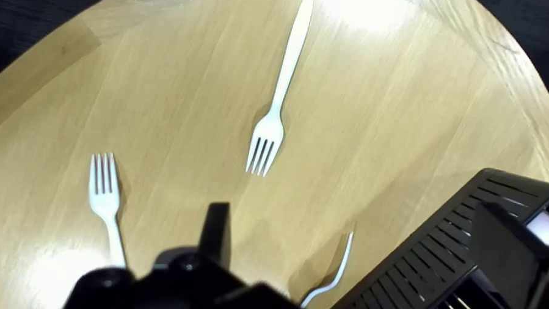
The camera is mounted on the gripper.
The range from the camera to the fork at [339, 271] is 41.5 centimetres.
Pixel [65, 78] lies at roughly 37.2 centimetres from the camera.
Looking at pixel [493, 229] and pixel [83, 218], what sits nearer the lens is pixel [493, 229].
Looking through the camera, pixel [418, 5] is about 39.4 centimetres away.
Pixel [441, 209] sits 42.3 centimetres from the camera.
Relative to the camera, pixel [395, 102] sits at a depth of 40.3 centimetres.
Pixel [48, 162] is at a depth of 38.2 centimetres.
